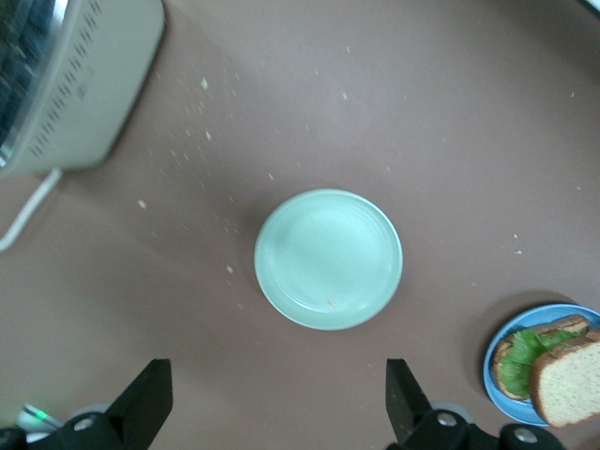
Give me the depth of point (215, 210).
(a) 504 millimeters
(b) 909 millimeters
(a) 504 millimeters
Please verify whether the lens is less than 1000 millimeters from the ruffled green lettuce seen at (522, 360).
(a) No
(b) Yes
(b) Yes
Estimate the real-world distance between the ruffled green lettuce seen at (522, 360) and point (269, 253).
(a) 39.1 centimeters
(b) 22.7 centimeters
(a) 39.1 centimeters
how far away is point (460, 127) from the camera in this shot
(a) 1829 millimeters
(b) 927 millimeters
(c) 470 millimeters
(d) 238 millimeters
(c) 470 millimeters
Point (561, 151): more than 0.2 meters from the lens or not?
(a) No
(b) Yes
(b) Yes
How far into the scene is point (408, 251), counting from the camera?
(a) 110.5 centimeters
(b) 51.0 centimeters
(b) 51.0 centimeters
